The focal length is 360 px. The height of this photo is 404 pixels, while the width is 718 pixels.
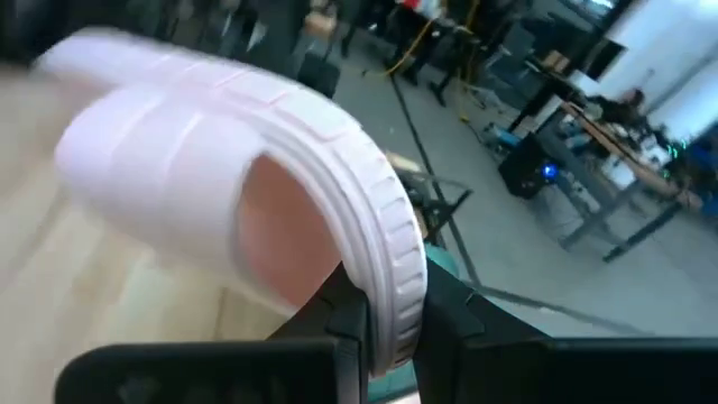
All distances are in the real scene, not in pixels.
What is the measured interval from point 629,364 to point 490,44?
202.17 inches

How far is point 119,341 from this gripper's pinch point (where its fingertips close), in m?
0.336

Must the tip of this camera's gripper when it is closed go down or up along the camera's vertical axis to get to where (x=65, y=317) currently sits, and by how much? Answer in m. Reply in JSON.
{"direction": "down", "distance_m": 0.087}

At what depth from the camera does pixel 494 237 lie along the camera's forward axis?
269.0 centimetres

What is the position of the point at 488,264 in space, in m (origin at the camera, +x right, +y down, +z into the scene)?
(0.862, 0.422, 2.388)

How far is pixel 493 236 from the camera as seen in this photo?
2.696 metres

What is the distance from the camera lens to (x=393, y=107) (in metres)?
3.724

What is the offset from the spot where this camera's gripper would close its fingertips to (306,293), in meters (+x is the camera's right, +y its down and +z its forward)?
(-0.027, 0.012, 0.012)

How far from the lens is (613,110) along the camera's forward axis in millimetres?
3346

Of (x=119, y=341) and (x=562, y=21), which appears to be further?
(x=562, y=21)

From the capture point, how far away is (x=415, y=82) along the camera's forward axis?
4663mm

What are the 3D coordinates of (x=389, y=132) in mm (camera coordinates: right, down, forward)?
(288, -592, 3229)

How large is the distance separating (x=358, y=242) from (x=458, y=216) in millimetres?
2699

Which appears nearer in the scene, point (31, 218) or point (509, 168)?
point (31, 218)

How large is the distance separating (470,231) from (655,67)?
2.850 metres

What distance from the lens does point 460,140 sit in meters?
3.860

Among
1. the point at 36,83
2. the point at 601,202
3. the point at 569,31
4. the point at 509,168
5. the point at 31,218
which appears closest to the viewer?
the point at 31,218

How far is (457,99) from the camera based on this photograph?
15.906ft

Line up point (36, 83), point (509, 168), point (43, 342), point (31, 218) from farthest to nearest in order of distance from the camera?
point (509, 168) → point (36, 83) → point (31, 218) → point (43, 342)

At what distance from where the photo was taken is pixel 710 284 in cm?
404.8

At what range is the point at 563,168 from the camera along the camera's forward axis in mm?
3260

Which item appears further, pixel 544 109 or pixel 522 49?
pixel 522 49

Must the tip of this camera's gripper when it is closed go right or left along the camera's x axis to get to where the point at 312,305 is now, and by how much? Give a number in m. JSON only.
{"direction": "left", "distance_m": 0.019}

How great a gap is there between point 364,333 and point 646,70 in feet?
15.760

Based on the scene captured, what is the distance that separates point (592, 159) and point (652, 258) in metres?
1.539

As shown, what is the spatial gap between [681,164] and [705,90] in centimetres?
91.5

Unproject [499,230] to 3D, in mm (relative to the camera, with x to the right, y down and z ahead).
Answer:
(1101, 237, 2811)
